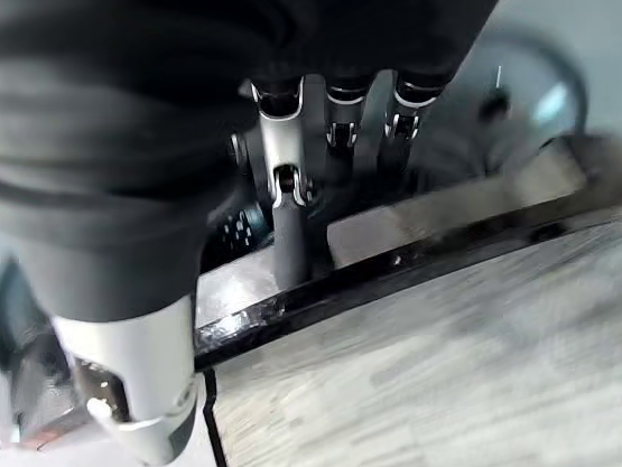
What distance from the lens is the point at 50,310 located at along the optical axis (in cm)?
5.5

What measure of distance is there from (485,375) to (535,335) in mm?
31

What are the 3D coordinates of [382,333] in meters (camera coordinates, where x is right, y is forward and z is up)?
(0.037, 0.179, -0.052)

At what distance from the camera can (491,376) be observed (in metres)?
0.174

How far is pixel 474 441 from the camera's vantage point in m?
0.177

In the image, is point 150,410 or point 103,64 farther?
point 150,410

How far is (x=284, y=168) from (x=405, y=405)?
0.140 metres

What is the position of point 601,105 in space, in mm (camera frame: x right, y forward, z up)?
(156, 197, 68)

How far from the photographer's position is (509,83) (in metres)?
0.202

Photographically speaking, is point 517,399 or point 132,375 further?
point 517,399

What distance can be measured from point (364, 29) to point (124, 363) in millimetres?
77

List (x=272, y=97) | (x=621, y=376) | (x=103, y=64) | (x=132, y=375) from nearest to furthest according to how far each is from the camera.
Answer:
(x=103, y=64), (x=132, y=375), (x=272, y=97), (x=621, y=376)

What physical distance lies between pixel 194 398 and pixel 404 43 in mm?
90

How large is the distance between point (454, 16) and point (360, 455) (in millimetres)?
206

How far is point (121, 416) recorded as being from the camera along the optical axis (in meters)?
0.066

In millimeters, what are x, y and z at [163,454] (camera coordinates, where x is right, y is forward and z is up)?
(-34, 77, -51)

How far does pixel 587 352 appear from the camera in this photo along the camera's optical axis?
0.165m

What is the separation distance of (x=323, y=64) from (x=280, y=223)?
6.6 cm

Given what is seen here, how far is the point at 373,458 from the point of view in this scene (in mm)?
190

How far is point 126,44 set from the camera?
41 mm

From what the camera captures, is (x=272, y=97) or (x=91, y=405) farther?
(x=272, y=97)

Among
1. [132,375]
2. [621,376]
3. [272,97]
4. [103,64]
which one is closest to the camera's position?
[103,64]

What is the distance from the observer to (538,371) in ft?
0.558
